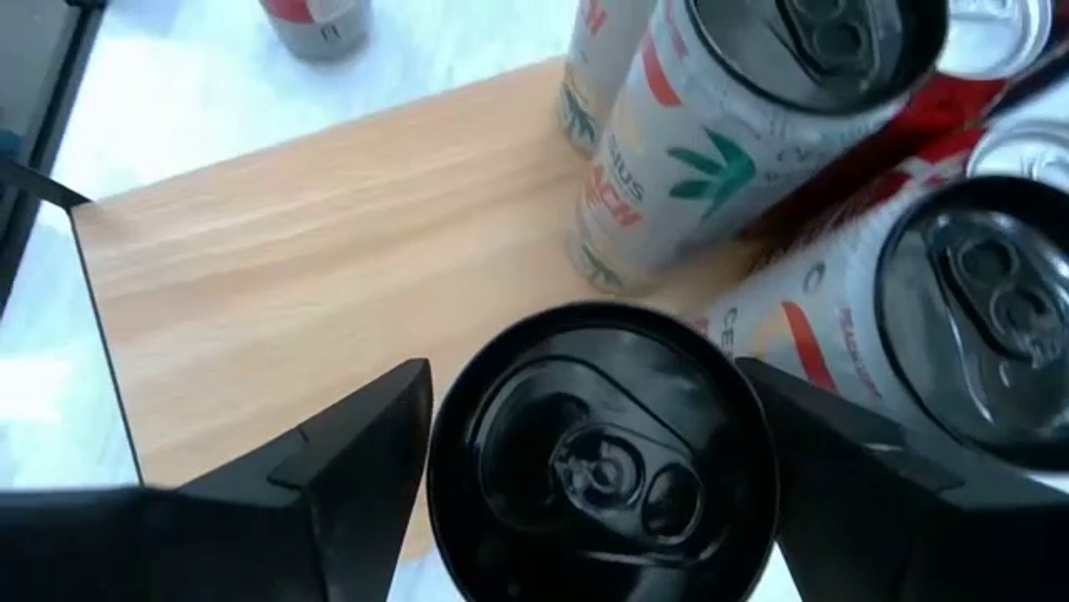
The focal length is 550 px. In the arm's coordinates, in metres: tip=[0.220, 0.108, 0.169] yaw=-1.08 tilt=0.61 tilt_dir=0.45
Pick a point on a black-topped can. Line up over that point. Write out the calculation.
Black-topped can: pixel (602, 452)
Spot straight below the gripper: (583, 394)
Error right in the image ≈ 0.001 m
Error up in the image ≈ -0.011 m
Image right, in the arm's axes = (cos(yaw), sin(yaw)) = (cos(-1.08), sin(-1.08)) = (0.471, -0.882)
Image up, in the arm's axes = (-sin(yaw), cos(yaw)) = (0.882, 0.471)
Move = error right × image right + error up × image up = 0.001 × (0.471, -0.882) + (-0.011) × (0.882, 0.471) = (-0.009, -0.006) m
Target = tip + move = (0.220, 0.108) + (-0.009, -0.006) = (0.211, 0.102) m
Distance to move = √((-0.009)² + (-0.006)²) = 0.011 m
Already lined up (within 0.02 m)? 0.011 < 0.02, so yes
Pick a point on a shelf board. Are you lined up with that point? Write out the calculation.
Shelf board: pixel (301, 234)
Spot straight below the gripper: (583, 394)
Error right in the image ≈ -0.111 m
Error up in the image ≈ 0.081 m
Image right, in the arm's axes = (cos(yaw), sin(yaw)) = (cos(-1.08), sin(-1.08)) = (0.471, -0.882)
Image up, in the arm's axes = (-sin(yaw), cos(yaw)) = (0.882, 0.471)
Move = error right × image right + error up × image up = -0.111 × (0.471, -0.882) + 0.081 × (0.882, 0.471) = (0.019, 0.136) m
Target = tip + move = (0.220, 0.108) + (0.019, 0.136) = (0.239, 0.244) m
Distance to move = √(0.019² + 0.136²) = 0.137 m
Lined up (within 0.02 m)? 0.137 ≥ 0.02, so no
